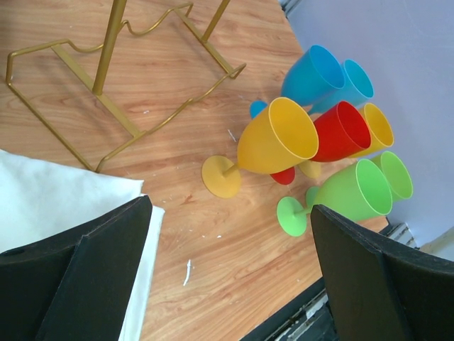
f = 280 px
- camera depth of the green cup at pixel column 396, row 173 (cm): 47
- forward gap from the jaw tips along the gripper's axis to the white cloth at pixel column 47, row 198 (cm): 8
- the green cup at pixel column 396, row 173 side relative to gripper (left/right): right
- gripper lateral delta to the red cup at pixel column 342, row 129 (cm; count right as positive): +16
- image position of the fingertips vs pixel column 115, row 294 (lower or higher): higher
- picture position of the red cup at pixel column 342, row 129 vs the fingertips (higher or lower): higher
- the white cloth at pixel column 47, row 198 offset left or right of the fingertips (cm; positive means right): -20
